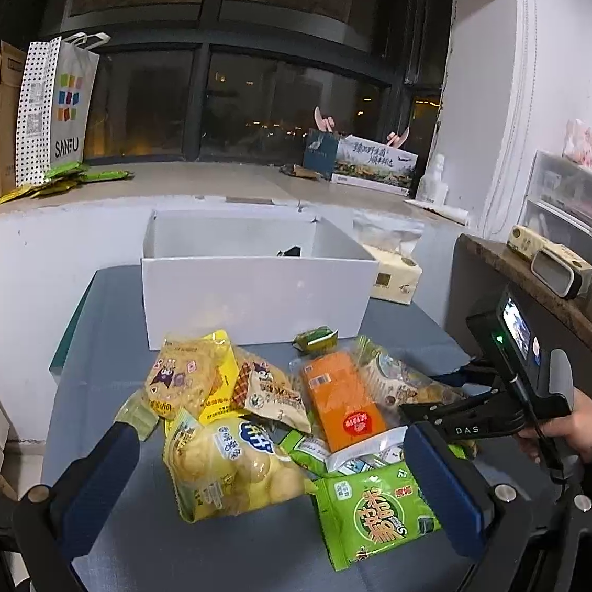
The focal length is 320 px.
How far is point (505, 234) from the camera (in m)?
0.731
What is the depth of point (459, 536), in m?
0.063
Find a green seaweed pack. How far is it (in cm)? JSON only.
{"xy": [379, 513], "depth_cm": 21.3}
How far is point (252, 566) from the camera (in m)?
0.190
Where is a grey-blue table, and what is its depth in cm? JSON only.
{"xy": [227, 570], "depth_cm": 18.4}
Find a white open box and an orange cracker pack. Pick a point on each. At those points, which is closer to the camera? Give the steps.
White open box: pixel (253, 303), depth ≈ 36.7 cm
Orange cracker pack: pixel (342, 403), depth ≈ 29.3 cm
Compare the depths: 29.3 < 36.7
Answer: orange cracker pack
